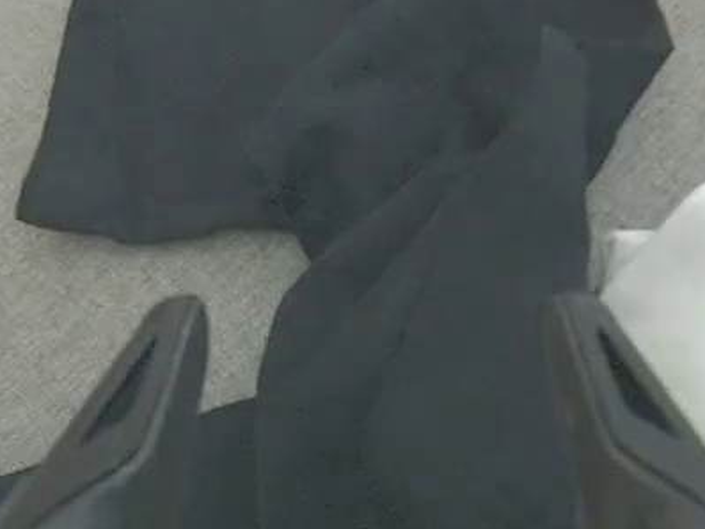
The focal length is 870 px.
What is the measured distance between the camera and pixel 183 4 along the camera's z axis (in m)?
0.268

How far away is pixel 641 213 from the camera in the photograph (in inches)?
8.48

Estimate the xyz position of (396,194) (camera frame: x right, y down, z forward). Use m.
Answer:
(0.010, -0.017, 0.212)

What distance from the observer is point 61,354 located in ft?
0.754

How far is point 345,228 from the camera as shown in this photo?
216 millimetres

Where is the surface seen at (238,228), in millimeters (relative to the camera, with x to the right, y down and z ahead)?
(-31, -10, 233)

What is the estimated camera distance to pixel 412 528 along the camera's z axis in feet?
0.547

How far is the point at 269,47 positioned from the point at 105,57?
51 millimetres

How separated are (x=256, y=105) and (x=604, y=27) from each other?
0.318 feet

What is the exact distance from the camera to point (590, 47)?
0.225 m

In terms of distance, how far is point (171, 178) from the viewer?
23.9 cm

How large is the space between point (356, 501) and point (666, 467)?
0.105 meters

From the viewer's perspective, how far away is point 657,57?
8.98 inches

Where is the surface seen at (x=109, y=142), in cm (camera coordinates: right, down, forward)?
(-6.9, -3.5, 24.4)

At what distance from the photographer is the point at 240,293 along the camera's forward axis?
8.90 inches

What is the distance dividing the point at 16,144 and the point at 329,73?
0.101 m
